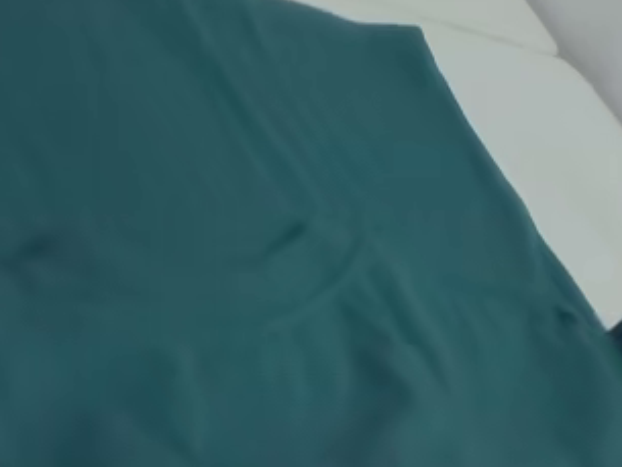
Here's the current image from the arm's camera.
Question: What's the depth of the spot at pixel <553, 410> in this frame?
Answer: ~53.3 centimeters

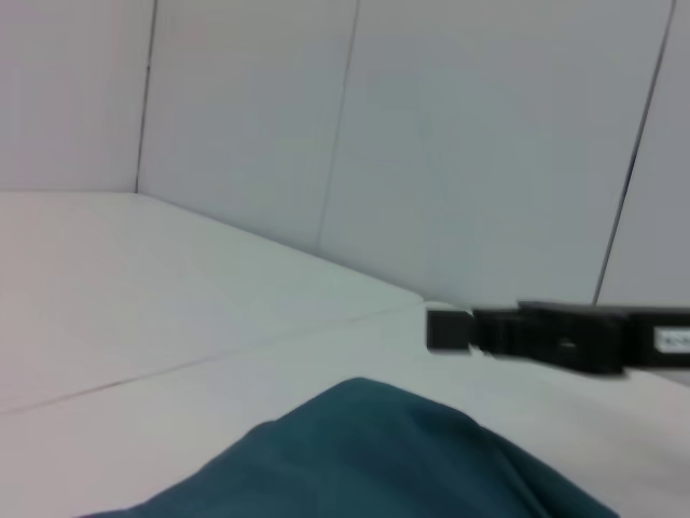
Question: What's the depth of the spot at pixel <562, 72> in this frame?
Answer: ~72.4 centimeters

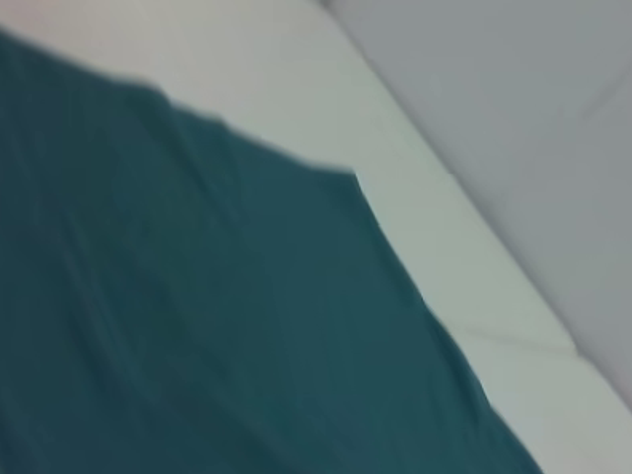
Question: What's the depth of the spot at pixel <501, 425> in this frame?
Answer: ~69.2 centimeters

